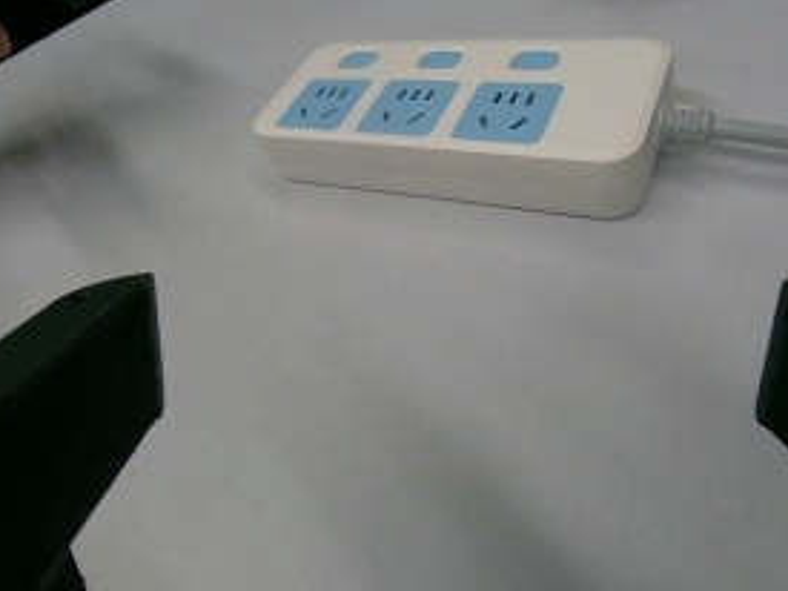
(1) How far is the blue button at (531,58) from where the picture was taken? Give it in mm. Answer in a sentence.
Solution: The camera is separated from the blue button at (531,58) by 249 millimetres.
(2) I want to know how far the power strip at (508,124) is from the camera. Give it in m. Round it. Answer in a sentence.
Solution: The range from the camera to the power strip at (508,124) is 0.22 metres.
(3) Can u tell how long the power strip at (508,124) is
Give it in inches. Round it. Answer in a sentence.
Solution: The overall length of the power strip at (508,124) works out to 6 inches.
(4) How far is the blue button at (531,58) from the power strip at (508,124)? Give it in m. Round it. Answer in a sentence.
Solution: The Euclidean distance from the blue button at (531,58) to the power strip at (508,124) measures 0.04 metres.
